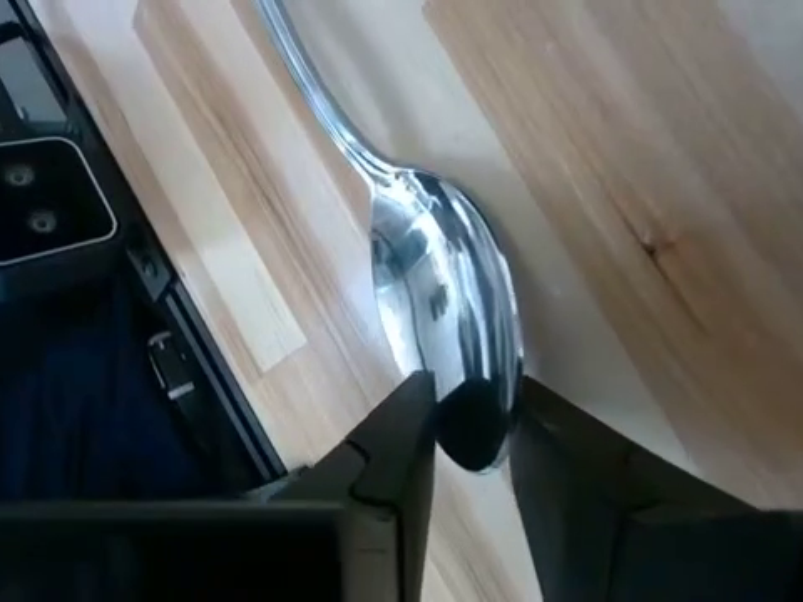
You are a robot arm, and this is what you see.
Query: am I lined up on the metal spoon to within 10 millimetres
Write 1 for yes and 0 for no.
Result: 0
